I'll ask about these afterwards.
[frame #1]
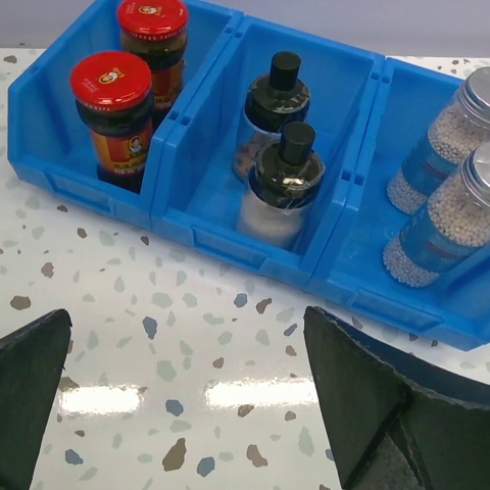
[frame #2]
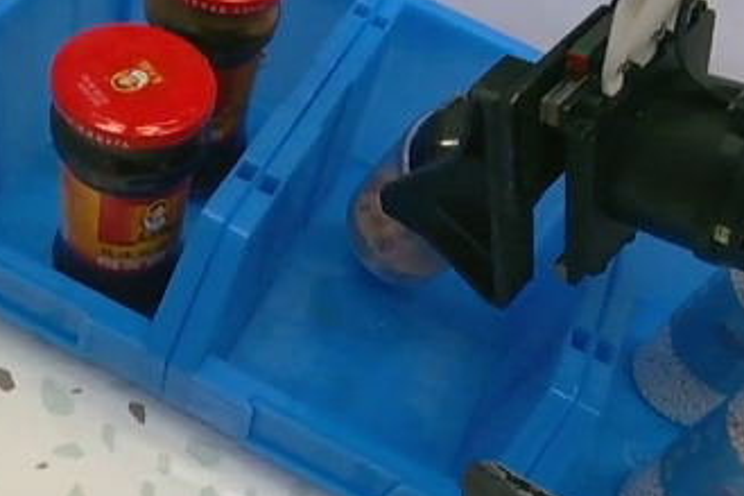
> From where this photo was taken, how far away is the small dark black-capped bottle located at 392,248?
42.8 cm
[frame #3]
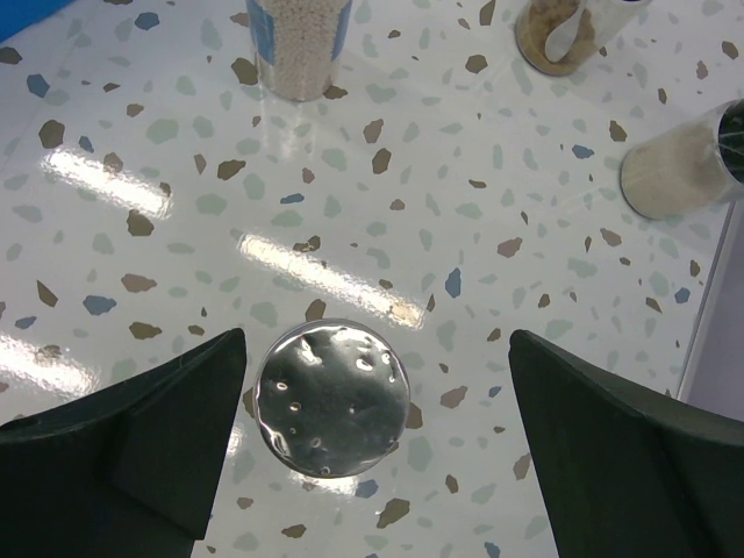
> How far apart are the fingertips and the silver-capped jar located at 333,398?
3.1 cm
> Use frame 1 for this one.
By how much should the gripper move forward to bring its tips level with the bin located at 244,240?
15.9 cm
